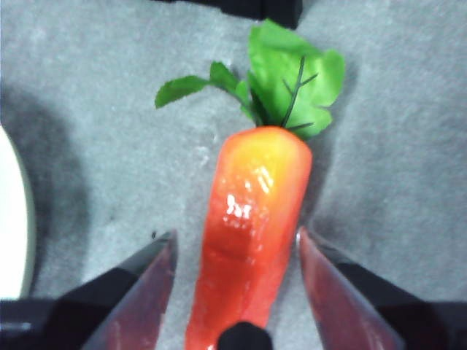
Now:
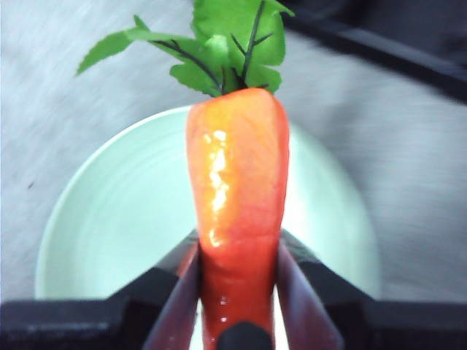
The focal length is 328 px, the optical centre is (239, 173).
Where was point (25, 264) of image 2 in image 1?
out of view
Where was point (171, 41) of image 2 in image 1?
moved
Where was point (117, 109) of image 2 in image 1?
out of view
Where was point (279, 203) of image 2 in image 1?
moved
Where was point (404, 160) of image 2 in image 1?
[110, 88]
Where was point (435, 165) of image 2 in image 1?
[142, 84]
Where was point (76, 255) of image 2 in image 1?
out of view
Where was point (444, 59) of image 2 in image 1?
out of view
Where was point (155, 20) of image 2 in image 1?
out of view
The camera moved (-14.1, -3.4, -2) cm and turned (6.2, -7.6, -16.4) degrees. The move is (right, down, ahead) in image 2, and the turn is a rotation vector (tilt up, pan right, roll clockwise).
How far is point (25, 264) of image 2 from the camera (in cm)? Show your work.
Match in image 1: out of view, so can't triangulate
Depth ≈ 24.3 cm
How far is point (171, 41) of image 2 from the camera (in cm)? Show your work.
Match in image 1: it moved, so can't triangulate
Depth ≈ 13.1 cm
